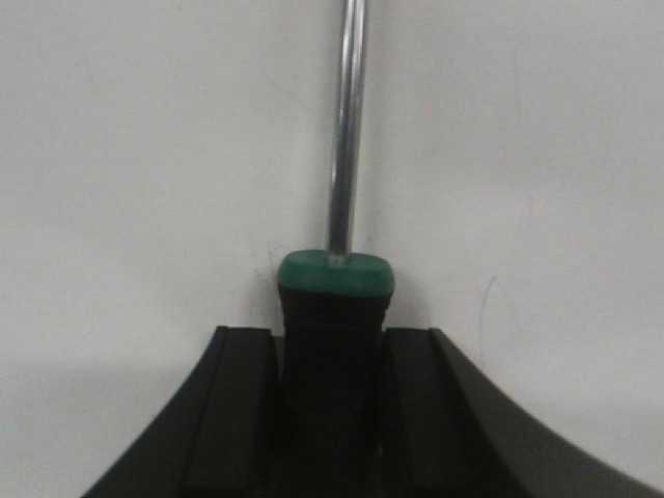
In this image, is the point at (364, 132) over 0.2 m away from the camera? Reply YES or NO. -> NO
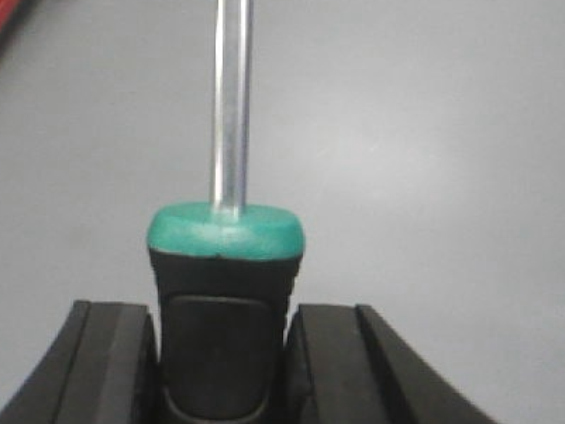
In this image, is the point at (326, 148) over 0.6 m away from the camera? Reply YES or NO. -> YES
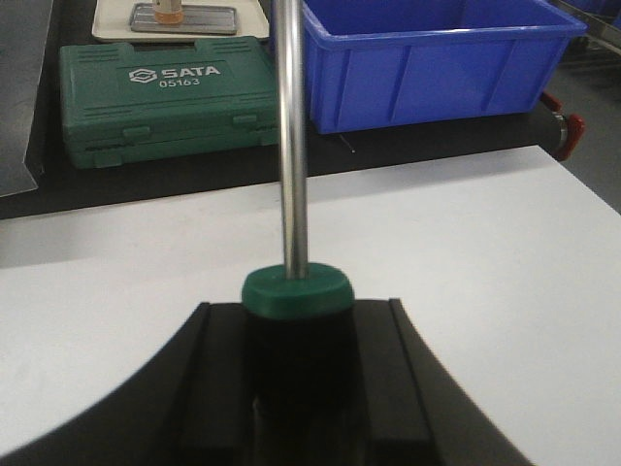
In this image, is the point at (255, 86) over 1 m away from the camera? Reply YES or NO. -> NO
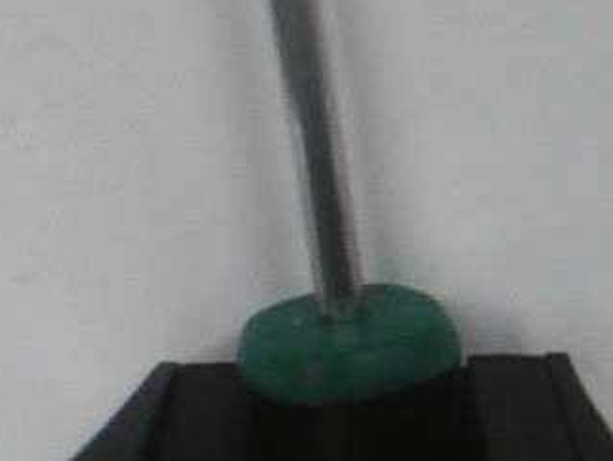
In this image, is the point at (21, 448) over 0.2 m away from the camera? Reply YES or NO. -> NO
